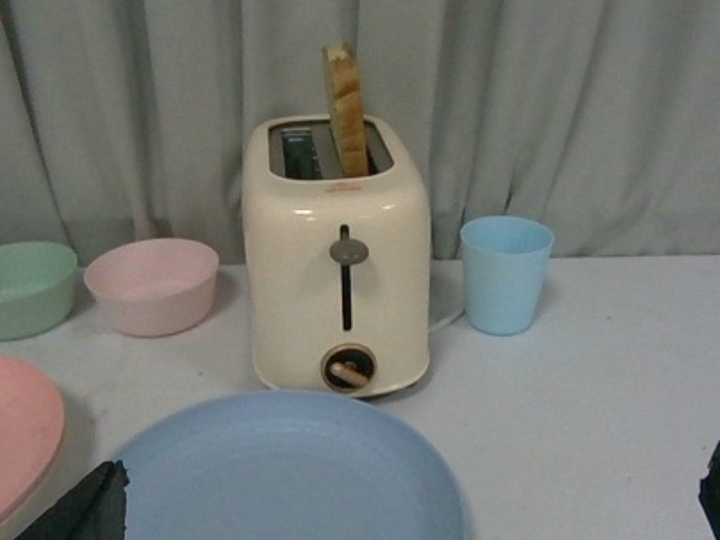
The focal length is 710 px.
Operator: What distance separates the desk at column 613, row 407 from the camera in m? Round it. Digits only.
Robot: 0.53
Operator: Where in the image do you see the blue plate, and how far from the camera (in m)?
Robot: column 277, row 539, 0.41 meters
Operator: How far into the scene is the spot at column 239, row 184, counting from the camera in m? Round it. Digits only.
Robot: 0.67
